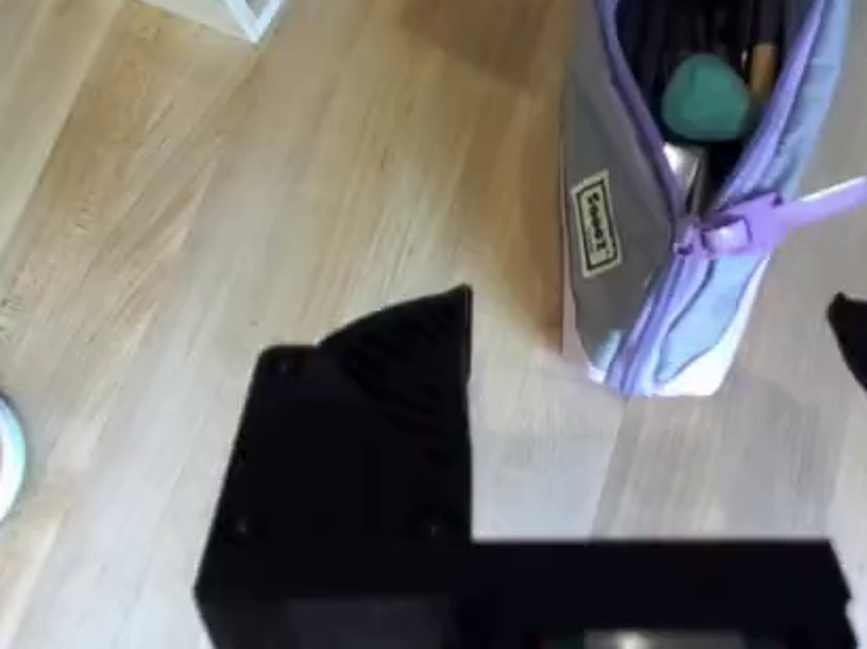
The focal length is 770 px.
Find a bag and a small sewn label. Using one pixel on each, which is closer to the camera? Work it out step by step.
Bag: at (667, 254), depth ~ 28.0 cm
Small sewn label: at (601, 256), depth ~ 31.3 cm
Comparison: 28.0 < 31.3
Answer: bag
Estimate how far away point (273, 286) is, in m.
0.38
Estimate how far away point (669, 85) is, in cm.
33.2
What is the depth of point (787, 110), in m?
0.28
